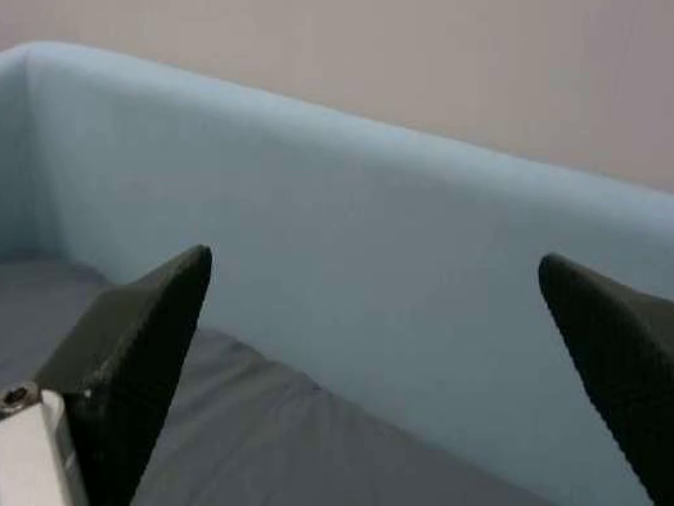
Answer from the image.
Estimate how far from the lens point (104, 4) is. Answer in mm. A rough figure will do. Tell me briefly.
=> The photo places point (104, 4) at a depth of 967 millimeters.
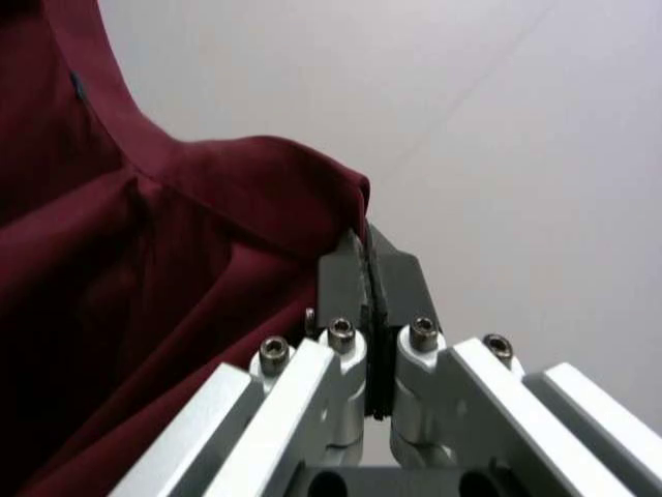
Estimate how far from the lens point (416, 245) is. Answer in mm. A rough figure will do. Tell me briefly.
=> The photo places point (416, 245) at a depth of 658 millimeters.
